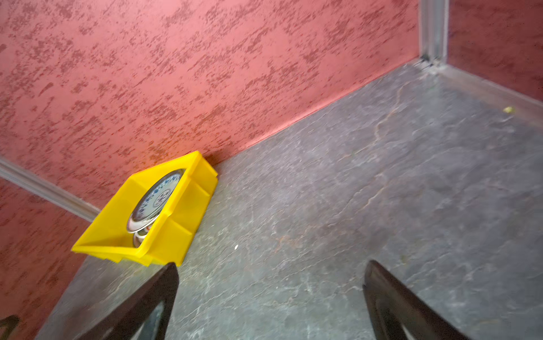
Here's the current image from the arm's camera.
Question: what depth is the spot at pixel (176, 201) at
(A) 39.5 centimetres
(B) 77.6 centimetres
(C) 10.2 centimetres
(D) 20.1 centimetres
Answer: A

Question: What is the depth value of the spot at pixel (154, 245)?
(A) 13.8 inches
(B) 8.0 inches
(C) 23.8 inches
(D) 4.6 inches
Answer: A

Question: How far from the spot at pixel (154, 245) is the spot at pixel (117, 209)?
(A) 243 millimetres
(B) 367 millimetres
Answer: B

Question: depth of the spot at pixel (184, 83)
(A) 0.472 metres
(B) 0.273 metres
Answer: A

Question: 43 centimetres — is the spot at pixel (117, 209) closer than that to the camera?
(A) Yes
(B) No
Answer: B

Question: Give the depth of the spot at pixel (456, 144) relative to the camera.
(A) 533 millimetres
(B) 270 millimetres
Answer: B

